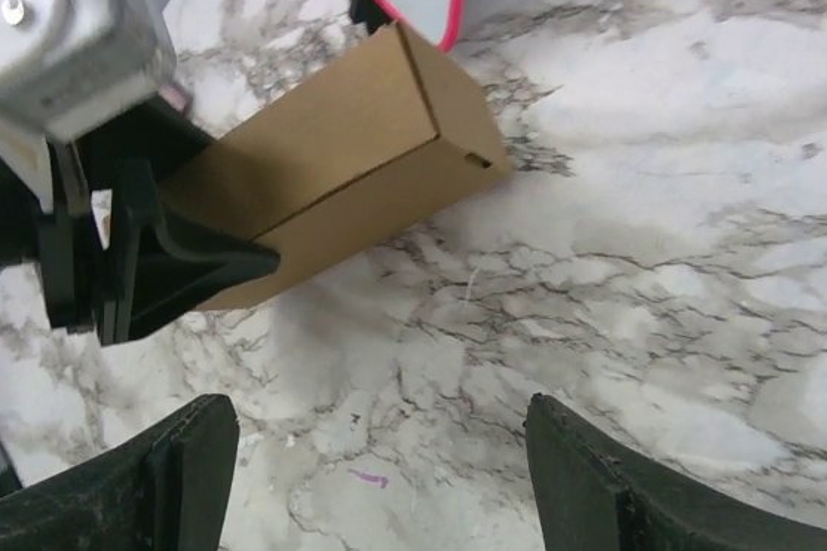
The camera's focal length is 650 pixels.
fingertips to the cardboard at [373, 147], forward component along the approach axis only?
(A) 0.209 meters
(B) 0.131 meters
(B) 0.131 meters
Sighting down the gripper, is the cardboard at [373, 147] within 0.04 meters of that line?
(A) No
(B) Yes
(B) Yes
